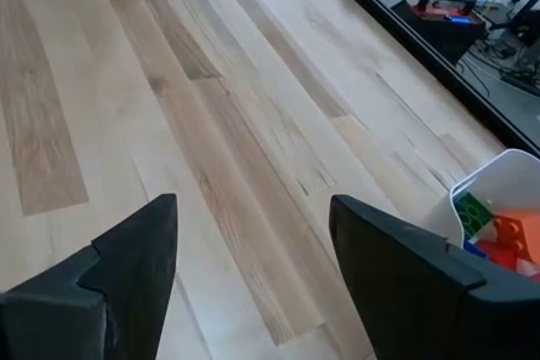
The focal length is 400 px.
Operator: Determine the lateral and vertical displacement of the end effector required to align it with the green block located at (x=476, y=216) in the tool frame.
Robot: Right 21.9 cm / down 13.2 cm.
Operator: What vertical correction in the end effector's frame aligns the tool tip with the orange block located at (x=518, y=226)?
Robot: Down 12.9 cm.
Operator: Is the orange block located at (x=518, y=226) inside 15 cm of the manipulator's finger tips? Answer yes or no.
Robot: No.
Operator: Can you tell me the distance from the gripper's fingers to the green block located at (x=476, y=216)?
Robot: Roughly 33.6 cm.
